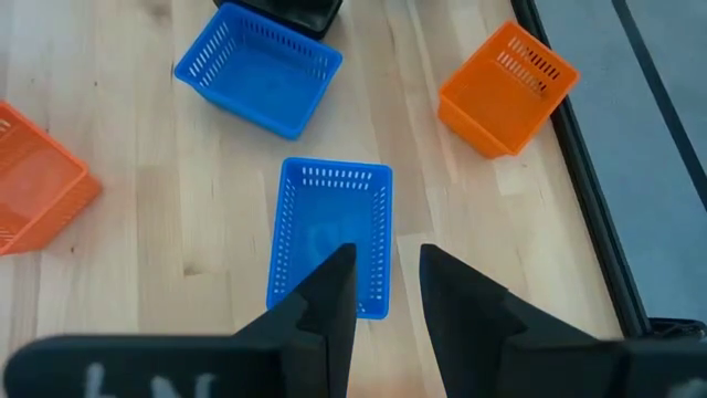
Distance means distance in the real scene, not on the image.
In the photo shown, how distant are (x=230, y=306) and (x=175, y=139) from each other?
0.668 feet

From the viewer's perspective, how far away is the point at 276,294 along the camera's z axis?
0.35 m

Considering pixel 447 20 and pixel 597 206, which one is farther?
pixel 447 20

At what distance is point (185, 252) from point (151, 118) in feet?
0.55

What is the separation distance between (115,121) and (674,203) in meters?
1.96

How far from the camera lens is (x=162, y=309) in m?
0.37

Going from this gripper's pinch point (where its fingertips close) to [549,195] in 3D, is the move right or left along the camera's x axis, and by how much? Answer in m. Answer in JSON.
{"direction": "right", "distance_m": 0.235}

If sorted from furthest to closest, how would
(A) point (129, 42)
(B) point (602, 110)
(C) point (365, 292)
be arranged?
1. (B) point (602, 110)
2. (A) point (129, 42)
3. (C) point (365, 292)

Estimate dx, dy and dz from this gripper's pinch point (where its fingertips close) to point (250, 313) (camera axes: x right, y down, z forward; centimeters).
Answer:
(-11.9, 10.2, 26.5)

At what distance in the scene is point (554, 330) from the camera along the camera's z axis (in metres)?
0.06

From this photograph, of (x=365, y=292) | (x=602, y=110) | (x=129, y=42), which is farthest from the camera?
(x=602, y=110)

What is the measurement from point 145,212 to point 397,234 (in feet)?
0.93

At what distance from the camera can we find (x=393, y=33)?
485 millimetres

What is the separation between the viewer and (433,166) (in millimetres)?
438

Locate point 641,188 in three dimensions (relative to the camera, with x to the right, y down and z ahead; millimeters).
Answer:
(1220, -44, 1492)

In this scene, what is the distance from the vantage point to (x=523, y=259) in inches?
16.44

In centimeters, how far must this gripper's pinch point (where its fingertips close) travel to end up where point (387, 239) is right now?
24.4

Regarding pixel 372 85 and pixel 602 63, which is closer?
pixel 372 85

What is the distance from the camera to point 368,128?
17.45 inches

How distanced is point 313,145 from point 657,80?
1983mm

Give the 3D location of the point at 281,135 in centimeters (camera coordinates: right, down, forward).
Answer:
(-8.1, -7.2, 40.2)

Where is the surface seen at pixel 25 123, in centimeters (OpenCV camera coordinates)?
(-32.3, -7.5, 34.8)

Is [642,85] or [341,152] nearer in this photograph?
[341,152]

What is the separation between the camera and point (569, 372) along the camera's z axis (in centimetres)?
4.2

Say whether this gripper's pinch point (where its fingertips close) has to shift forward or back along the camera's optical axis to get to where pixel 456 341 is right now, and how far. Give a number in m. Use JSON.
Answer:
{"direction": "back", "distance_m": 0.036}

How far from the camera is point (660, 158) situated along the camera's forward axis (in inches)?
60.69

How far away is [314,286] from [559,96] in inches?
17.66
